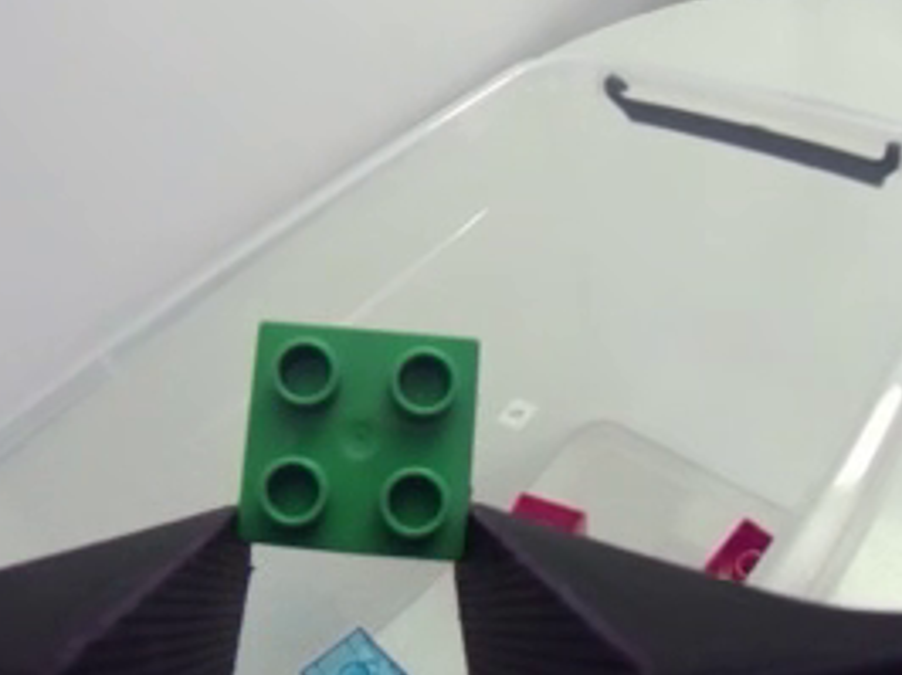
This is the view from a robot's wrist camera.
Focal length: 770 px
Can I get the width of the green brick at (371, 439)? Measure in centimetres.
3.0 centimetres
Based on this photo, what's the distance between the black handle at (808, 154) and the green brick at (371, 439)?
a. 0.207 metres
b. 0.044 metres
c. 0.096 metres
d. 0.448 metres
a
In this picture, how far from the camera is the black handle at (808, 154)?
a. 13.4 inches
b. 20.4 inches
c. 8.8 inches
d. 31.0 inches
c
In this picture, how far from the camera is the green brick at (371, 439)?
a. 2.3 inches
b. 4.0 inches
b
